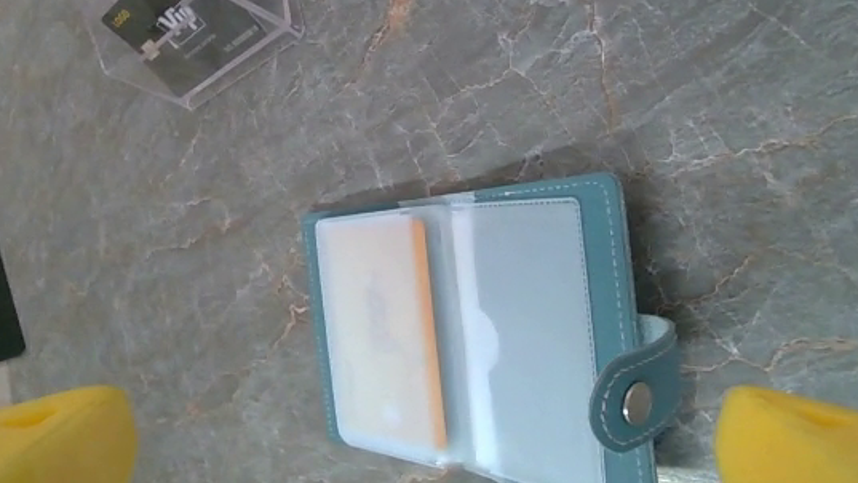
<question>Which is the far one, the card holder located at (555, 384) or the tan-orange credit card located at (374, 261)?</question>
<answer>The tan-orange credit card, it's more distant.</answer>
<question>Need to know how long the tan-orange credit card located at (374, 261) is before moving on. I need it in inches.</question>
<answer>I make the tan-orange credit card located at (374, 261) about 3.7 in.</answer>
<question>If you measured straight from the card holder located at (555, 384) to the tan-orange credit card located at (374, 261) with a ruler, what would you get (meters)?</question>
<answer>Best guess: 0.083 m.</answer>
